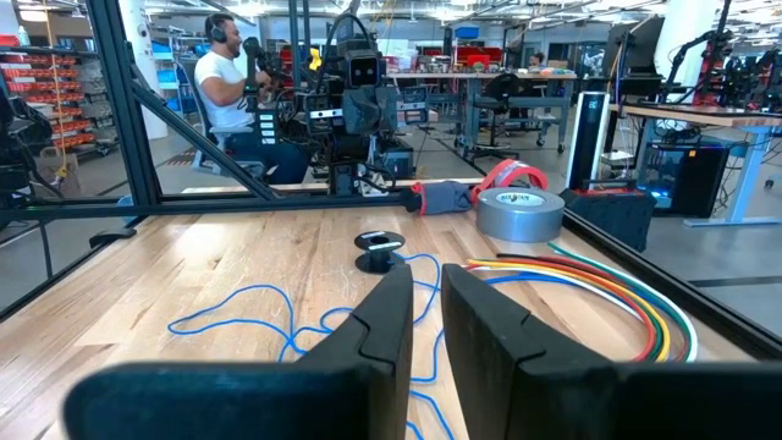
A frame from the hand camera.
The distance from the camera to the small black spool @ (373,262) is 20 inches.
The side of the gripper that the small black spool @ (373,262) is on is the left.
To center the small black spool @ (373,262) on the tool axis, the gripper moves 1 inch left and 7 inches down.
